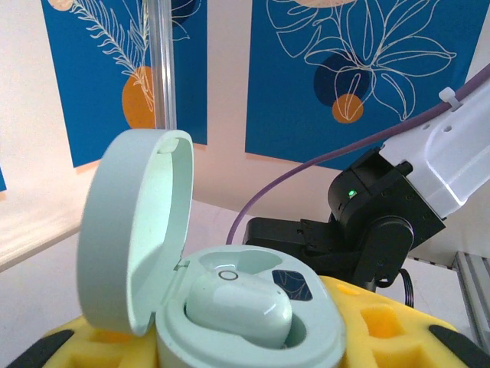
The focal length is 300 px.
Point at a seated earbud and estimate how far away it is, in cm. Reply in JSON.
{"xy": [233, 302], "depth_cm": 5.7}
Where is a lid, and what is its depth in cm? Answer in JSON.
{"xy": [150, 153], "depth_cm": 5.0}
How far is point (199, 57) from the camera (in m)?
0.726
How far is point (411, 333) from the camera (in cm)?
6.0
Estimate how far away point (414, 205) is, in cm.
21.3
